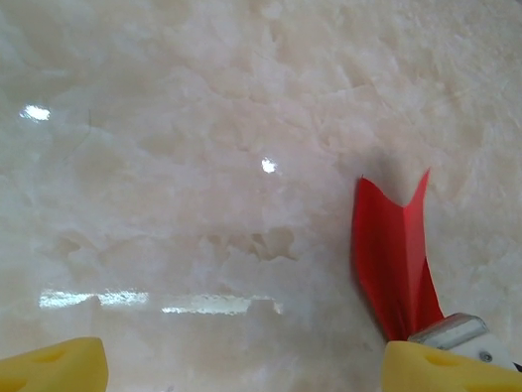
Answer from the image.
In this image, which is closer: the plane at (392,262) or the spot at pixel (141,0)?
the spot at pixel (141,0)

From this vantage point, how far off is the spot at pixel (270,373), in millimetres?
approximately 281 millimetres

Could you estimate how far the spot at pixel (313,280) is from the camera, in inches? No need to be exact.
approximately 13 inches

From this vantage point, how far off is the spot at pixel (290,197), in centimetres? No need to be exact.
approximately 32 centimetres

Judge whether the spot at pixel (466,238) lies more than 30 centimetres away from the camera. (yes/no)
yes

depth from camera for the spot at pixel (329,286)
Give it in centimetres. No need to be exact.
approximately 33 centimetres

